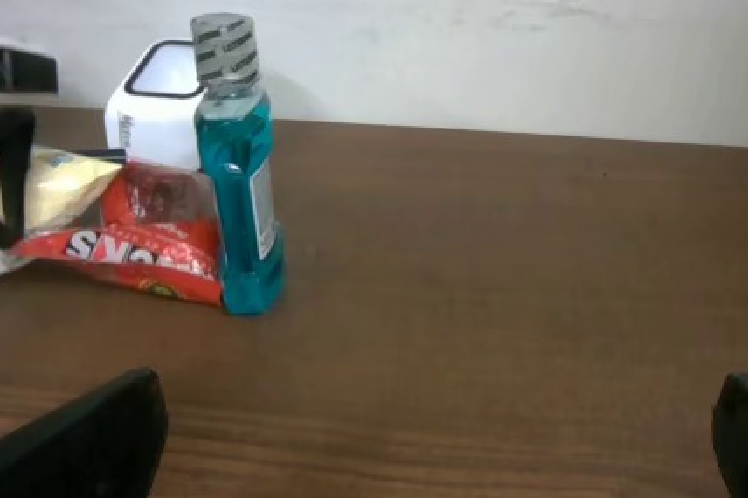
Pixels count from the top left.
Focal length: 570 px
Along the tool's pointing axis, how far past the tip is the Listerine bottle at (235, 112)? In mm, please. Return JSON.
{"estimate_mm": 217}
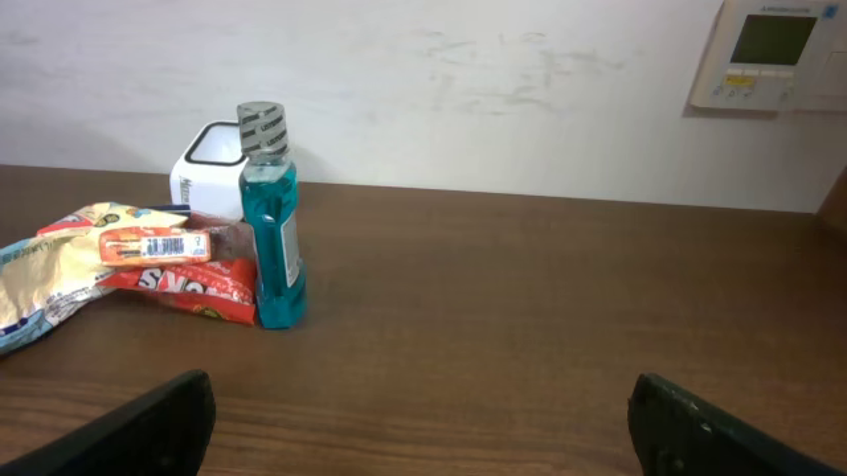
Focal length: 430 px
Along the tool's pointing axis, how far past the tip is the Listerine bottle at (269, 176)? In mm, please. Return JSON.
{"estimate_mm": 218}
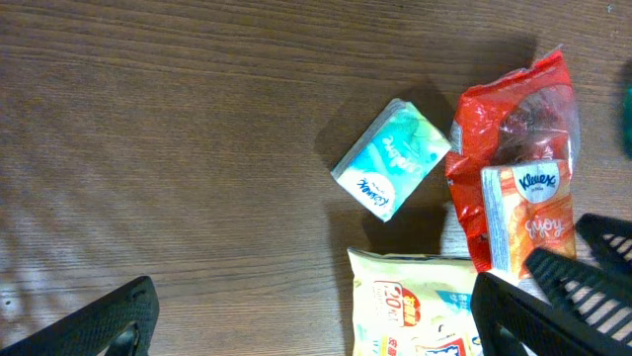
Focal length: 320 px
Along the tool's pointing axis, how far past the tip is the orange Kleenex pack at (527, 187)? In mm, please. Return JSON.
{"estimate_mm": 113}
